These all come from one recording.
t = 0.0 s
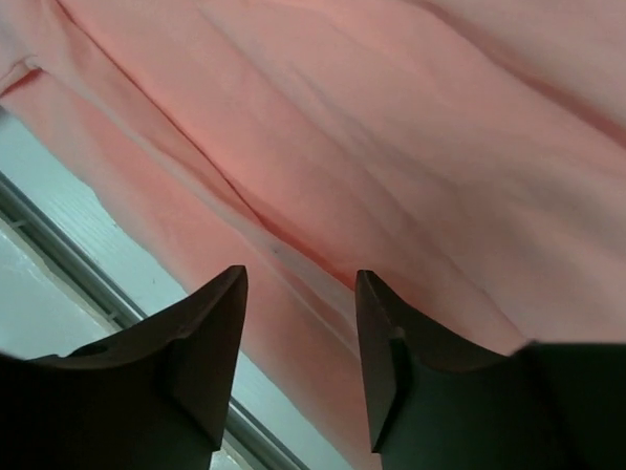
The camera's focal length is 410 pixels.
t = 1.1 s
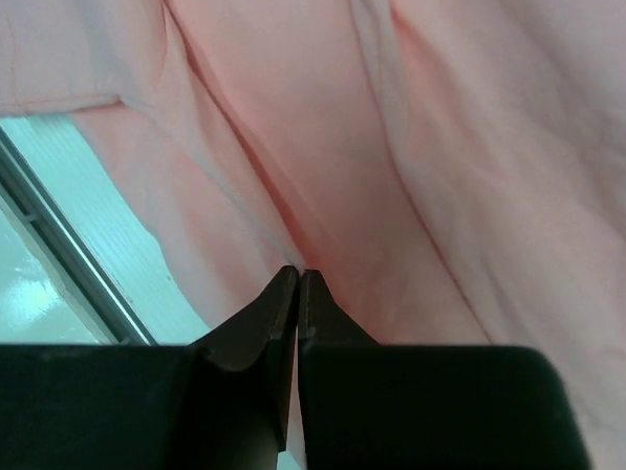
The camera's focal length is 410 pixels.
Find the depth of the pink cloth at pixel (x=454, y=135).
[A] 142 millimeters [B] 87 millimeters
[A] 142 millimeters

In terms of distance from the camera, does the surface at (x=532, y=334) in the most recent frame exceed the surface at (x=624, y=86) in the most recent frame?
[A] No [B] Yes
[B] Yes

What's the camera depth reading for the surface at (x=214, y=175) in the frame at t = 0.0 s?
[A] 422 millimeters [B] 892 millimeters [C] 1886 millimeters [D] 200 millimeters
[D] 200 millimeters

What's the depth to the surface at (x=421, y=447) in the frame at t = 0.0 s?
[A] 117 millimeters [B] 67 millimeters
[B] 67 millimeters

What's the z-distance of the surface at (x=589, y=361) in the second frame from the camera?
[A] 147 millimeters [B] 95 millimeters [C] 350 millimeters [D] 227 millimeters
[A] 147 millimeters

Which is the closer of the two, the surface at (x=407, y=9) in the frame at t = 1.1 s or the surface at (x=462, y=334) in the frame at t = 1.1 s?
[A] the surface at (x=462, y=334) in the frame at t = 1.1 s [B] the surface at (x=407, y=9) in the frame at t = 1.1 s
[B] the surface at (x=407, y=9) in the frame at t = 1.1 s

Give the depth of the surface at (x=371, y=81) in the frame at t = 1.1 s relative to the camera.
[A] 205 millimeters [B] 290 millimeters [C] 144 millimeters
[C] 144 millimeters

